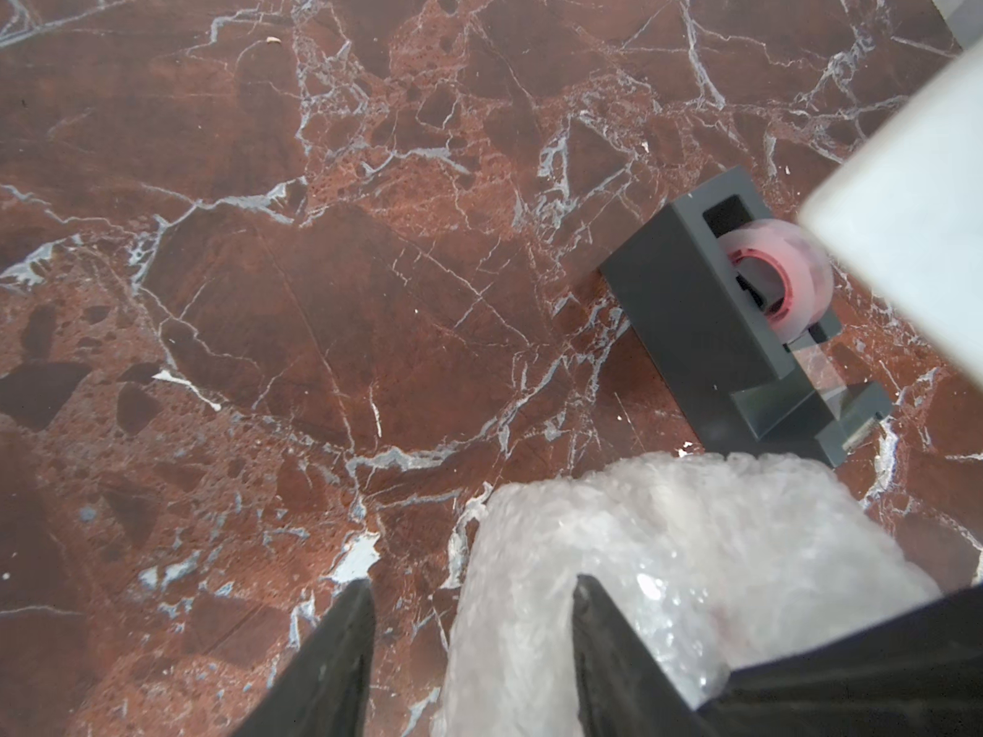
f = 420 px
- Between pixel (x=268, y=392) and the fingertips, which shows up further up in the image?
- Pixel (x=268, y=392)
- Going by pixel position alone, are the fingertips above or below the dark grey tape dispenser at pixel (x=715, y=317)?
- Below
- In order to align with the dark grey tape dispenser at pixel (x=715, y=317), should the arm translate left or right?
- Right
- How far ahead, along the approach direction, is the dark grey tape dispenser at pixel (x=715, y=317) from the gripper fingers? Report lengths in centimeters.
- 9.8 cm
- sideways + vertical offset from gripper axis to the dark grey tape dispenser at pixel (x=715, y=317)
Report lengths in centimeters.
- Right by 10.0 cm / up by 2.7 cm
